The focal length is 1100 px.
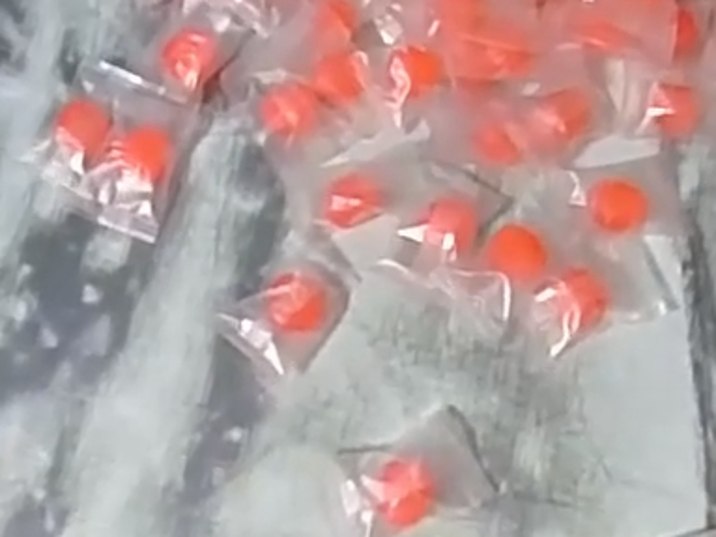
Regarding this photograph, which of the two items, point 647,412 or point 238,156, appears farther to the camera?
point 238,156

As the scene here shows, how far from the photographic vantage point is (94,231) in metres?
0.41

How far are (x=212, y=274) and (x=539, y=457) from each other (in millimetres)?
135

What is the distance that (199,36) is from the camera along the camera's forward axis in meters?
0.42

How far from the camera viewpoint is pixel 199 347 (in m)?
0.40

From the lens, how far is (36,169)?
42.1 cm

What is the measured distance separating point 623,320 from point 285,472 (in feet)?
0.43

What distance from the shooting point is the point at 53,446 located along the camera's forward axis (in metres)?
0.39

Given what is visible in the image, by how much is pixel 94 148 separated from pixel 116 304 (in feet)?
0.20

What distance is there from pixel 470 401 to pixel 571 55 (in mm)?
137

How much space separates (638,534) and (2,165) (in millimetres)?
269

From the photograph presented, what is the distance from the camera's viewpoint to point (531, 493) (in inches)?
14.83

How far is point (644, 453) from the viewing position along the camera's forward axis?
37.9 centimetres

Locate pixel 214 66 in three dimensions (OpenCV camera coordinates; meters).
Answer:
(-0.056, -0.078, 0.426)

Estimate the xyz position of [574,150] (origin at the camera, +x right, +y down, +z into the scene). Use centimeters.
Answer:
(8.4, -4.5, 41.8)

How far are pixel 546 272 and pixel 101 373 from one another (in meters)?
0.16

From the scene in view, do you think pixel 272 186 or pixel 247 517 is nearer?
pixel 247 517

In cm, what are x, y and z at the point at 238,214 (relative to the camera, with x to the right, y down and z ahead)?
(-4.5, -2.1, 41.7)

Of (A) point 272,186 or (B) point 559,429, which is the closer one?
(B) point 559,429

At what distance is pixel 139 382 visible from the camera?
15.56 inches

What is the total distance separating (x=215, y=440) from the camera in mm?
386
